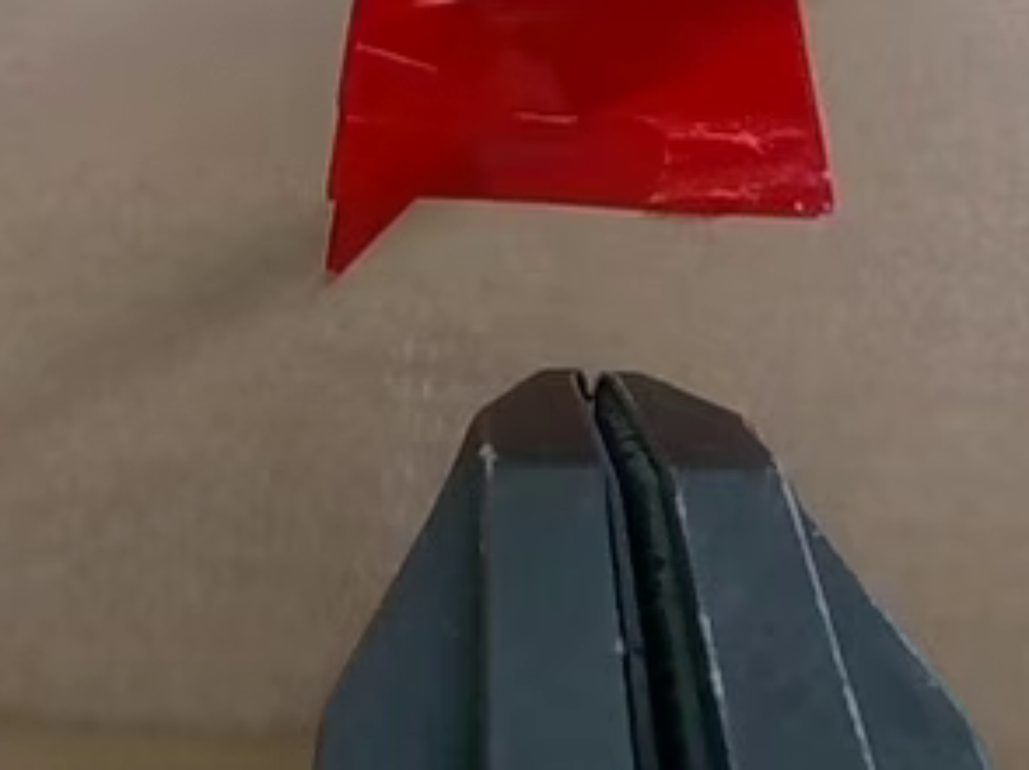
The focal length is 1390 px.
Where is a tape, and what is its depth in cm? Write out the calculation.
Pixel: (582, 68)
Edges: (341, 91), (804, 37)
Span in pixels = √((804 − 341)² + (91 − 37)²) = 466 px
Physical span ≈ 4.7 cm
Depth = focal length × physical span / span in pixels = 1390 × 4.7 / 466 = 14.0 cm
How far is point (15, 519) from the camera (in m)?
0.101
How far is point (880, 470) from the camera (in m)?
0.107
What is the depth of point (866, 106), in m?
0.132
